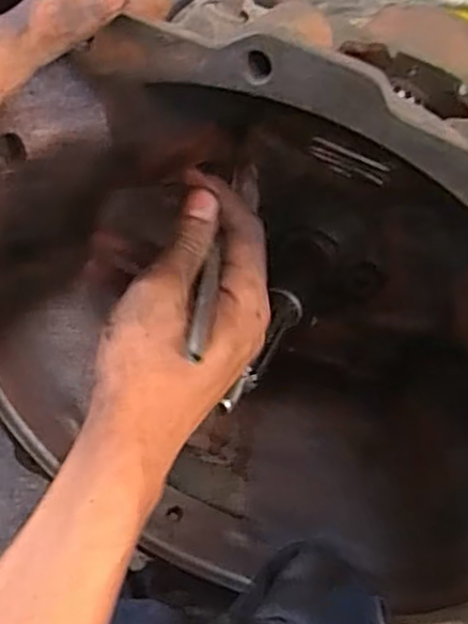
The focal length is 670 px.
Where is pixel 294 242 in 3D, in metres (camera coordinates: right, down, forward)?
(0.040, -0.046, 0.466)

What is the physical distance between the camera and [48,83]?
34.4cm

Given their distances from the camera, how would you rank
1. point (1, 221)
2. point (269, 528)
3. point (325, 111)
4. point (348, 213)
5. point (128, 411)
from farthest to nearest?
point (269, 528) > point (348, 213) > point (1, 221) > point (128, 411) > point (325, 111)

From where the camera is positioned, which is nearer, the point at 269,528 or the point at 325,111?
the point at 325,111

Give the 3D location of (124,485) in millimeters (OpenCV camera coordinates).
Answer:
(-44, 70, 262)

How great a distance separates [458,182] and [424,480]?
0.252 m

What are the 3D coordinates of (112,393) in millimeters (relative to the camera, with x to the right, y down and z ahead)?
(-52, 35, 284)

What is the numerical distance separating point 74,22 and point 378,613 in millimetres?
354

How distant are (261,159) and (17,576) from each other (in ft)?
0.903

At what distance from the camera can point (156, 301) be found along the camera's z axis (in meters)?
0.285

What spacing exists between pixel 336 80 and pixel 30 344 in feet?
0.981

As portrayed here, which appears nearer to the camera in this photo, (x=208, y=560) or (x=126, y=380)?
(x=126, y=380)

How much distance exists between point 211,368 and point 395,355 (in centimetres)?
23.4

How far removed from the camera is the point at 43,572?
0.797ft

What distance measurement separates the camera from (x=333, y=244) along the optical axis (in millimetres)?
456

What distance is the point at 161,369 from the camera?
0.282m

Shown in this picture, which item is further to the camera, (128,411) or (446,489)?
(446,489)

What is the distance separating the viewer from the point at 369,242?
1.460 feet

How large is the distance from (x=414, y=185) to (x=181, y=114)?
0.135 m

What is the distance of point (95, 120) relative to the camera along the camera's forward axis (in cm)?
36.1

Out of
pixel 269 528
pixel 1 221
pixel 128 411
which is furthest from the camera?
pixel 269 528

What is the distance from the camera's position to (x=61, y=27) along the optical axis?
0.744 feet

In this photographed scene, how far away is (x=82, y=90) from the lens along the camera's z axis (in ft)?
1.162
